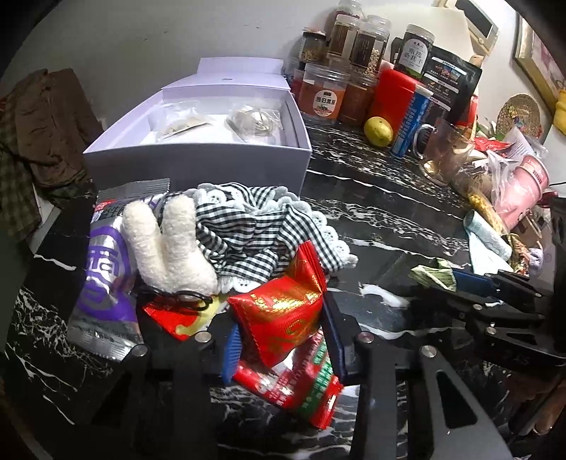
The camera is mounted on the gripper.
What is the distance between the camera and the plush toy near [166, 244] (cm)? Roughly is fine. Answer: 9 centimetres
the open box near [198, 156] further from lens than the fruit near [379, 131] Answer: nope
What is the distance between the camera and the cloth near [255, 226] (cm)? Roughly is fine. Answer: 11 centimetres
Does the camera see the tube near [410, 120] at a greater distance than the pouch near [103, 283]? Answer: yep
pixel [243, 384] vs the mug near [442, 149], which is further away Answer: the mug near [442, 149]
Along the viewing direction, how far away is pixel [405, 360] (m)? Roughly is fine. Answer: 0.06 metres
